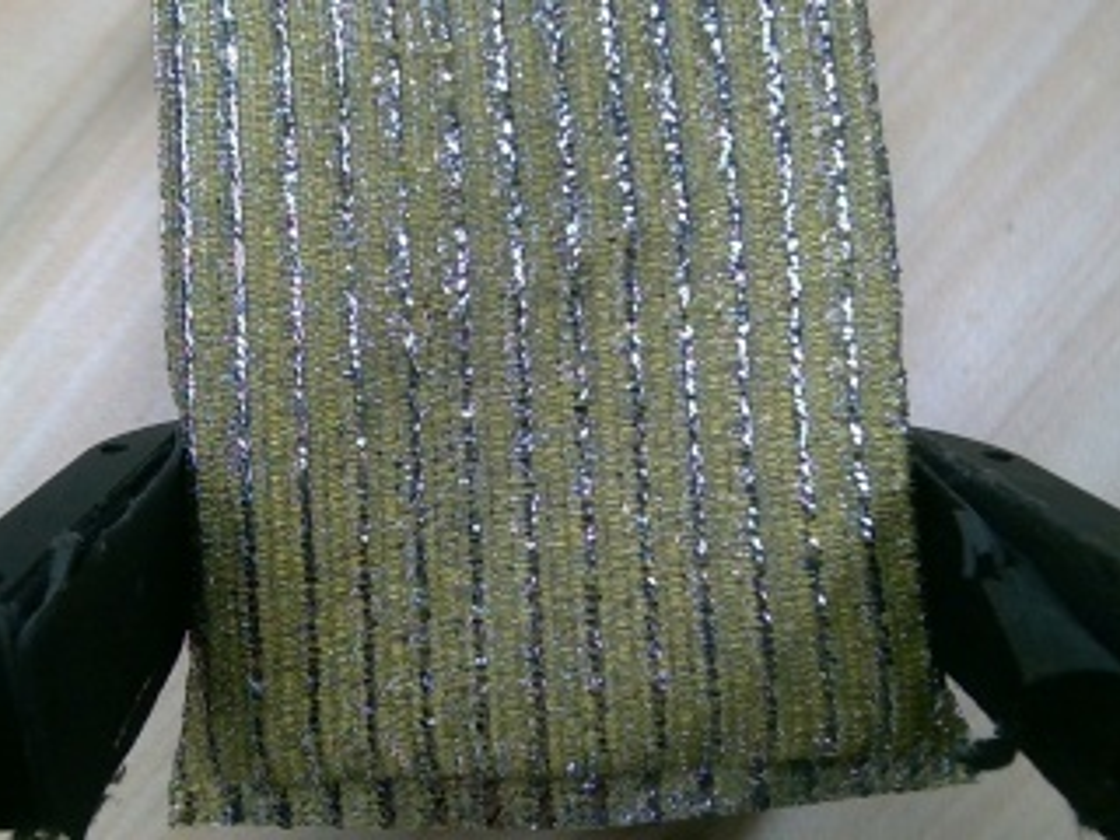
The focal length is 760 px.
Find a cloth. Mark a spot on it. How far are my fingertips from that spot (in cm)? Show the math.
Where the fingertips would meet: at (541, 470), depth ≈ 11.4 cm
Cloth: at (530, 204), depth ≈ 8.3 cm
Forward = object depth - fingertip depth = 8.3 - 11.4 = -3.1 cm
Right of the fingertips ≈ -0.4 cm
Down from the fingertips ≈ -3.1 cm
Straight-line distance = √(forward² + right² + down²) = √((-3.1)² + (-0.4)² + (-3.1)²) = 4.4 cm
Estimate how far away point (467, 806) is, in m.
0.081
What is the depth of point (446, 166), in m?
0.083
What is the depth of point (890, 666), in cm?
7.9
